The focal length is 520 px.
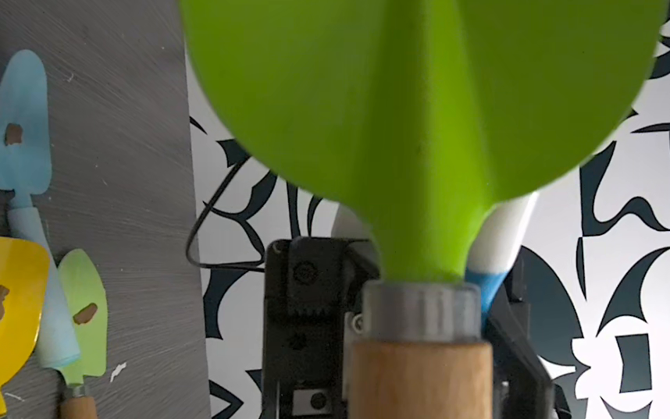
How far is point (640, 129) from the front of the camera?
0.867 meters

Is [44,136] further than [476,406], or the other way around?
[44,136]

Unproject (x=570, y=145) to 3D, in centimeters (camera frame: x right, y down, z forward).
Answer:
(3.7, -0.9, 7.9)

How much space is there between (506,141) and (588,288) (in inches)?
34.29

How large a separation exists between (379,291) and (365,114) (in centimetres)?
2.6

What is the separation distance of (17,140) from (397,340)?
0.402 metres

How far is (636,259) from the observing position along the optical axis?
84.2cm

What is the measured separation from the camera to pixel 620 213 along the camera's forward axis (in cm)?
85.2

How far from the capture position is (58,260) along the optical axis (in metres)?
0.444

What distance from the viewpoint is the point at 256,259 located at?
857 mm

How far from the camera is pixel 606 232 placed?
848 millimetres

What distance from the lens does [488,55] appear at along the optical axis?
80mm

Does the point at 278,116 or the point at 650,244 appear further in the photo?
the point at 650,244

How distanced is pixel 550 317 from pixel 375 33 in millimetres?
858

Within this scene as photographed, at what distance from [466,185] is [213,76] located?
42 millimetres

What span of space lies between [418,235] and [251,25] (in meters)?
0.038

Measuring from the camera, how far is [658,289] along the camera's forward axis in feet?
2.738

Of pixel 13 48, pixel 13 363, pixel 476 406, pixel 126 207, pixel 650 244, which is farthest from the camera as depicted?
pixel 650 244

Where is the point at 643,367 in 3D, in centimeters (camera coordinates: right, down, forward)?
(53.7, 25.6, 82.0)

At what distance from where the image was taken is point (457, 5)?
0.080 m

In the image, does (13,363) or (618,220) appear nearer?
(13,363)

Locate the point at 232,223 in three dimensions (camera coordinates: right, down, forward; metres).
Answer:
(-0.155, 0.026, 0.865)

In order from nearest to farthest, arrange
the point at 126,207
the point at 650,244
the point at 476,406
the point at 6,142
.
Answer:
1. the point at 476,406
2. the point at 6,142
3. the point at 126,207
4. the point at 650,244
